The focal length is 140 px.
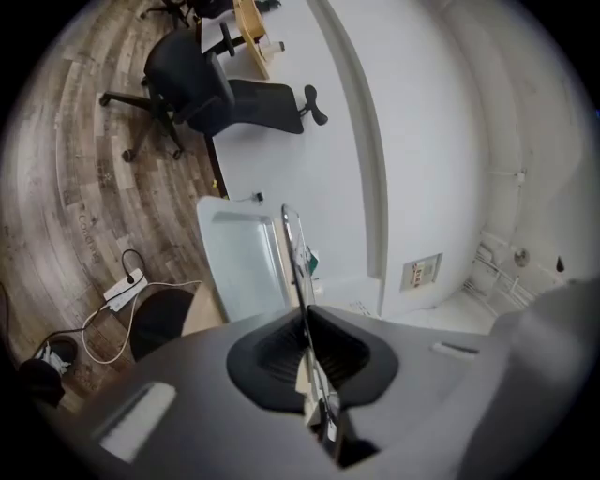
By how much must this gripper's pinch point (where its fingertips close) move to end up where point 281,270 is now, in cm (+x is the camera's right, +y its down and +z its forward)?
(-5.6, 1.6, 21.2)

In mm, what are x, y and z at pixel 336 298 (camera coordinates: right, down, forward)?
(372, 647, 1493)

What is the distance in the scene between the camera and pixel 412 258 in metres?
1.216

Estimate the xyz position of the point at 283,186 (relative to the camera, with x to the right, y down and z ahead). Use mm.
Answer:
(-161, -461, 1143)

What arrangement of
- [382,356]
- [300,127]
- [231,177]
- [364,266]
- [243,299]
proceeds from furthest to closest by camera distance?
1. [364,266]
2. [231,177]
3. [300,127]
4. [243,299]
5. [382,356]

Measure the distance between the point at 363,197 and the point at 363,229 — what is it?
0.295 metres

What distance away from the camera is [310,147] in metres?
1.012

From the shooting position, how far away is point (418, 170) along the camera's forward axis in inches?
35.10

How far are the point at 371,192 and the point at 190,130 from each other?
5.405 ft

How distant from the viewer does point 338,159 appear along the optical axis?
1.039 metres

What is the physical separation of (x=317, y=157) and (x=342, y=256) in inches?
36.89

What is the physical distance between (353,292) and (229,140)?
1941mm

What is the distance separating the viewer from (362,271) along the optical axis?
144.0cm

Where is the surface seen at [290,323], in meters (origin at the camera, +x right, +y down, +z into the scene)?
(-0.008, 0.054, 0.084)

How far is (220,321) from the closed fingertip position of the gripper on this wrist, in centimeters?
10.6

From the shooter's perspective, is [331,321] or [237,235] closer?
[331,321]

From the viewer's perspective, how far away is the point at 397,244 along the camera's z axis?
1.162 m

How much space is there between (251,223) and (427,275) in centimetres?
195.9

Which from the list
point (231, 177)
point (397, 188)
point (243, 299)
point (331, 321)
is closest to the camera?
point (331, 321)

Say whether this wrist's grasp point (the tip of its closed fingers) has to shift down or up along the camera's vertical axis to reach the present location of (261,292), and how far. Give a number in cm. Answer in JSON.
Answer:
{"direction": "down", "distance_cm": 3.8}

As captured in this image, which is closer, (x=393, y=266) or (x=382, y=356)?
(x=382, y=356)

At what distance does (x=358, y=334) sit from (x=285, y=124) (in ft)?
3.315

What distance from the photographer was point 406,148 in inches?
32.99

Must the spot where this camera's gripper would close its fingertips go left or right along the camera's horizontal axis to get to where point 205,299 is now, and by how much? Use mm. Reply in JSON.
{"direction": "left", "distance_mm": 105}

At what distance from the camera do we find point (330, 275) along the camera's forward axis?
146.1 centimetres

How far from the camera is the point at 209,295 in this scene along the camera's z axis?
0.123m

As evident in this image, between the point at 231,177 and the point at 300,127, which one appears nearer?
the point at 300,127
